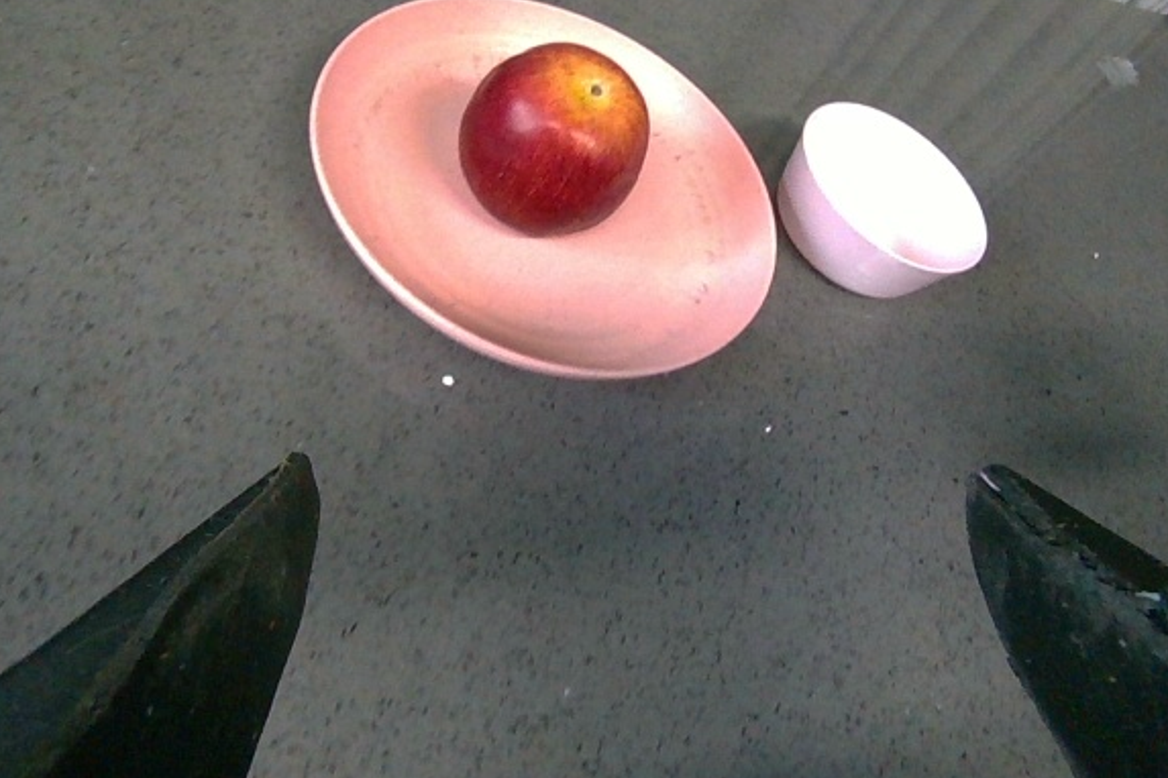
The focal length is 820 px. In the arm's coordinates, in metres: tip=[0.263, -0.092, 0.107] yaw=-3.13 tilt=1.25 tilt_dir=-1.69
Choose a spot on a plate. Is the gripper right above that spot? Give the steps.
Plate: pixel (634, 296)
Going straight down, the gripper lands at: (352, 769)
Offset right in the image ≈ 0.091 m
Offset up in the image ≈ 0.197 m
Image right, in the arm's axes = (cos(yaw), sin(yaw)) = (cos(-3.13), sin(-3.13)) = (-1.000, -0.012)
Image up, in the arm's axes = (-sin(yaw), cos(yaw)) = (0.012, -1.000)
Move = offset right × image right + offset up × image up = 0.091 × (-1.000, -0.012) + 0.197 × (0.012, -1.000) = (-0.089, -0.198) m
New position = tip + move = (0.263, -0.092) + (-0.089, -0.198) = (0.174, -0.290) m
Distance to move = √((-0.089)² + (-0.198)²) = 0.217 m
Lined up (within 0.02 m)? 0.217 ≥ 0.02, so no
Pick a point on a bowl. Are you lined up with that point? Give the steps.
Bowl: pixel (879, 210)
Going straight down, the gripper lands at: (352, 769)
Offset right in the image ≈ 0.253 m
Offset up in the image ≈ 0.310 m
Image right, in the arm's axes = (cos(yaw), sin(yaw)) = (cos(-3.13), sin(-3.13)) = (-1.000, -0.012)
Image up, in the arm's axes = (-sin(yaw), cos(yaw)) = (0.012, -1.000)
Move = offset right × image right + offset up × image up = 0.253 × (-1.000, -0.012) + 0.310 × (0.012, -1.000) = (-0.249, -0.313) m
New position = tip + move = (0.263, -0.092) + (-0.249, -0.313) = (0.014, -0.405) m
Distance to move = √((-0.249)² + (-0.313)²) = 0.400 m
Lined up (within 0.02 m)? 0.400 ≥ 0.02, so no
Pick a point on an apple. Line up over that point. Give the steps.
Apple: pixel (553, 123)
Going straight down, the gripper lands at: (352, 769)
Offset right in the image ≈ 0.026 m
Offset up in the image ≈ 0.215 m
Image right, in the arm's axes = (cos(yaw), sin(yaw)) = (cos(-3.13), sin(-3.13)) = (-1.000, -0.012)
Image up, in the arm's axes = (-sin(yaw), cos(yaw)) = (0.012, -1.000)
Move = offset right × image right + offset up × image up = 0.026 × (-1.000, -0.012) + 0.215 × (0.012, -1.000) = (-0.023, -0.215) m
New position = tip + move = (0.263, -0.092) + (-0.023, -0.215) = (0.240, -0.307) m
Distance to move = √((-0.023)² + (-0.215)²) = 0.216 m
Lined up before the move (within 0.02 m)? 0.216 ≥ 0.02, so no
